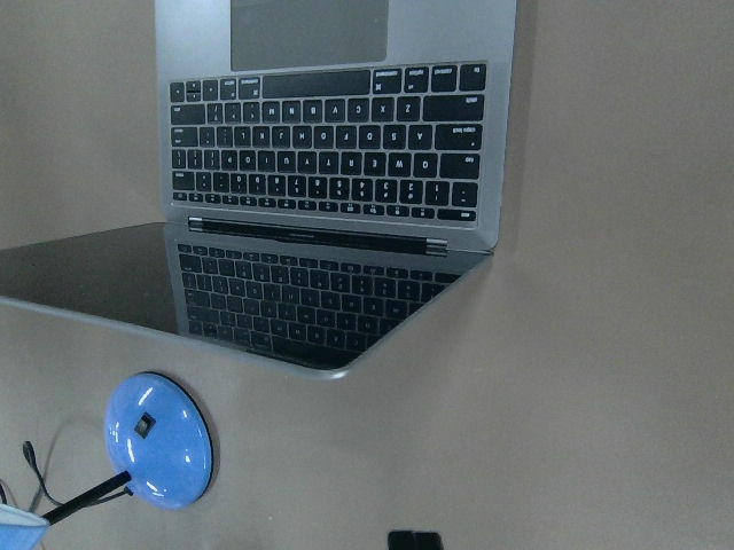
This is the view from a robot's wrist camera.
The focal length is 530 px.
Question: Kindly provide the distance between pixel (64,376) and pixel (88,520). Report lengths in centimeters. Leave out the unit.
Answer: 17.6

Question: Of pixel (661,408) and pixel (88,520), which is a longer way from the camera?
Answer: pixel (88,520)

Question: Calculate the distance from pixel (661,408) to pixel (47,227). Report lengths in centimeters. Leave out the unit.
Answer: 59.6

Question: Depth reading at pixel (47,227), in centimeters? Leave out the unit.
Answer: 57.2

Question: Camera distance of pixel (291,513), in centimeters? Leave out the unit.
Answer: 47.2

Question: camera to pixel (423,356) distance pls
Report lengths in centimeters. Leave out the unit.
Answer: 39.0

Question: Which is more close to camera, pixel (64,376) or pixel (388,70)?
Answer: pixel (388,70)

